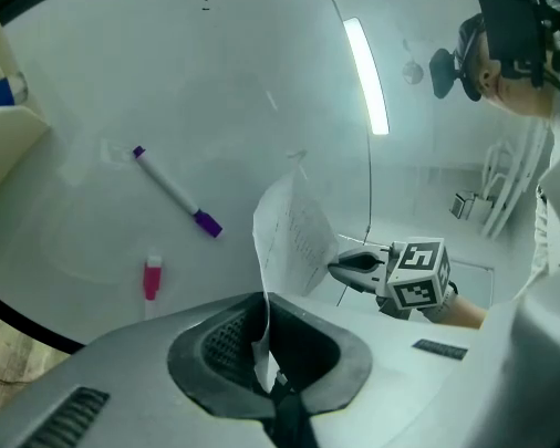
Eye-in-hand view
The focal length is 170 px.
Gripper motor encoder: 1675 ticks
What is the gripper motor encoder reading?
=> The gripper motor encoder reads 1675 ticks.
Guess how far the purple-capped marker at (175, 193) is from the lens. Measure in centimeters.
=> Approximately 12.9 cm.
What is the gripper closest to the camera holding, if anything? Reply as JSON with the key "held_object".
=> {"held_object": "sheet of paper"}
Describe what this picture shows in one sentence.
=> A gripper holds a sheet of paper over a white surface with two markers on it, while a person wearing a headset holds a second gripper with a black-and-white tag cube at the paper's other side.
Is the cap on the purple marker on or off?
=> The cap is on
